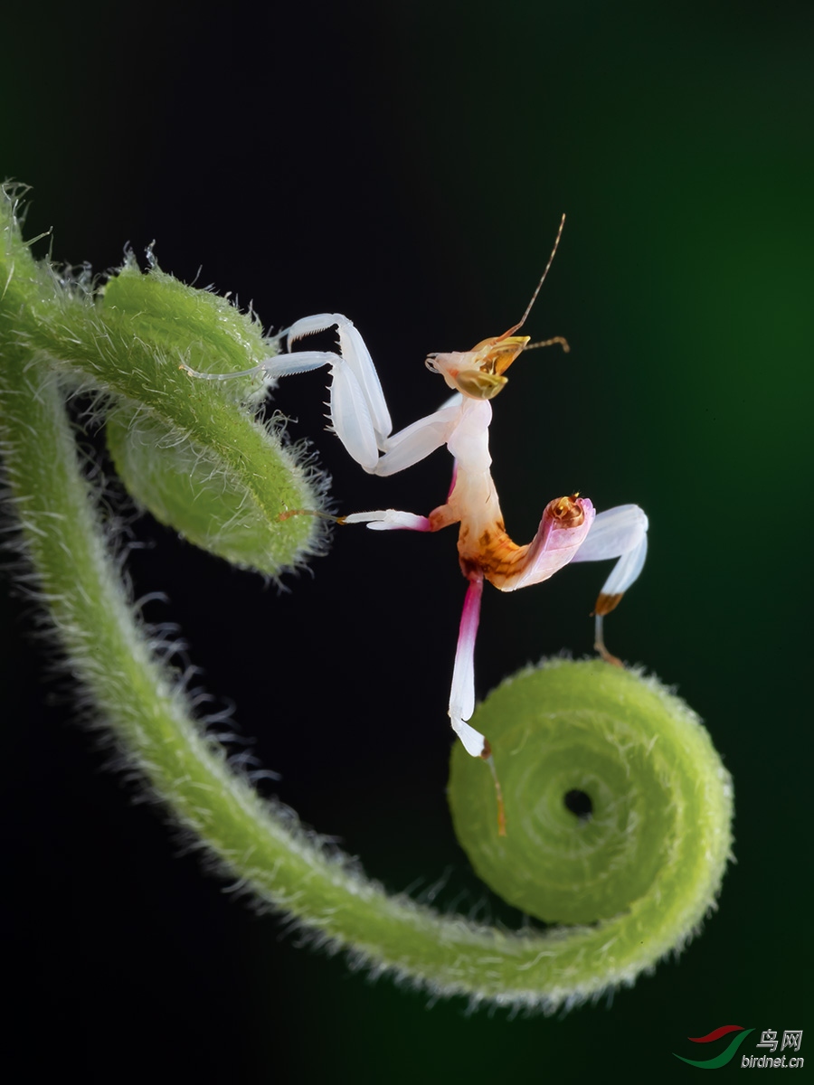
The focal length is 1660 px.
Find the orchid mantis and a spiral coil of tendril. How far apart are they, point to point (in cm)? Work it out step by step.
Orchid mantis: at (468, 482), depth ~ 6.2 cm
Spiral coil of tendril: at (599, 807), depth ~ 6.6 cm
Gap across the image ~ 1.4 cm
Depth gap = 6.6 - 6.2 = 0.4 cm
Total distance = sqrt(gap across the image**2 + depth gap**2) = sqrt(1.4**2 + 0.4**2) = 1.5 cm
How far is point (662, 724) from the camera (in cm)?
6.5
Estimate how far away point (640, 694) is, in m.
0.065
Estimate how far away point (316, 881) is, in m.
0.067
